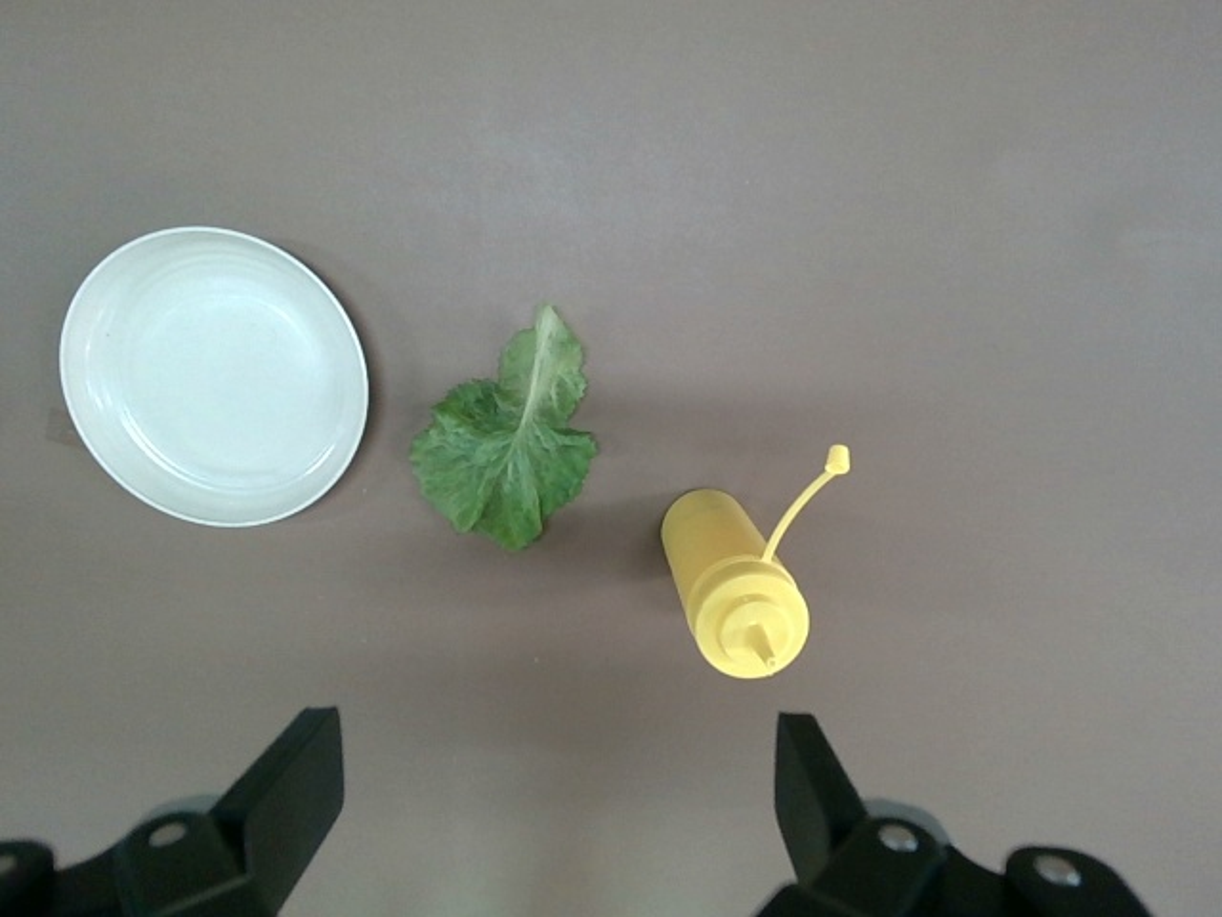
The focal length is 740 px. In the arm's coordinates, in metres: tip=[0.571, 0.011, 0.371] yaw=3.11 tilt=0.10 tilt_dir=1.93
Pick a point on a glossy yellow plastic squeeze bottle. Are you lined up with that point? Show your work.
Glossy yellow plastic squeeze bottle: pixel (745, 606)
Going straight down, the gripper lands at: (575, 441)
Gap right in the image ~ 0.087 m
Gap up in the image ~ -0.060 m
Image right, in the arm's axes = (cos(yaw), sin(yaw)) = (cos(3.11), sin(3.11)) = (-1.000, 0.032)
Image up, in the arm's axes = (-sin(yaw), cos(yaw)) = (-0.032, -1.000)
Move = gap right * image right + gap up * image up = 0.087 * (-1.000, 0.032) + (-0.060) * (-0.032, -1.000) = (-0.085, 0.063) m
Target = tip + move = (0.571, 0.011) + (-0.085, 0.063) = (0.486, 0.074) m
Distance to move = sqrt((-0.085)**2 + 0.063**2) = 0.106 m
Lined up (within 0.02 m)? 0.106 >= 0.02, so no
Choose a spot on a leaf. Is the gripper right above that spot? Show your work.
Leaf: pixel (499, 459)
Going straight down, the gripper lands at: (575, 441)
Gap right in the image ~ -0.053 m
Gap up in the image ~ -0.010 m
Image right, in the arm's axes = (cos(yaw), sin(yaw)) = (cos(3.11), sin(3.11)) = (-1.000, 0.032)
Image up, in the arm's axes = (-sin(yaw), cos(yaw)) = (-0.032, -1.000)
Move = gap right * image right + gap up * image up = -0.053 * (-1.000, 0.032) + (-0.010) * (-0.032, -1.000) = (0.053, 0.008) m
Target = tip + move = (0.571, 0.011) + (0.053, 0.008) = (0.624, 0.019) m
Distance to move = sqrt(0.053**2 + 0.008**2) = 0.054 m
Lined up (within 0.02 m)? 0.054 >= 0.02, so no
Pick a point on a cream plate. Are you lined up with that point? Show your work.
Cream plate: pixel (214, 373)
Going straight down, the gripper lands at: (575, 441)
Gap right in the image ~ -0.246 m
Gap up in the image ~ 0.053 m
Image right, in the arm's axes = (cos(yaw), sin(yaw)) = (cos(3.11), sin(3.11)) = (-1.000, 0.032)
Image up, in the arm's axes = (-sin(yaw), cos(yaw)) = (-0.032, -1.000)
Move = gap right * image right + gap up * image up = -0.246 * (-1.000, 0.032) + 0.053 * (-0.032, -1.000) = (0.244, -0.061) m
Target = tip + move = (0.571, 0.011) + (0.244, -0.061) = (0.815, -0.050) m
Distance to move = sqrt(0.244**2 + (-0.061)**2) = 0.252 m
Lined up (within 0.02 m)? 0.252 >= 0.02, so no
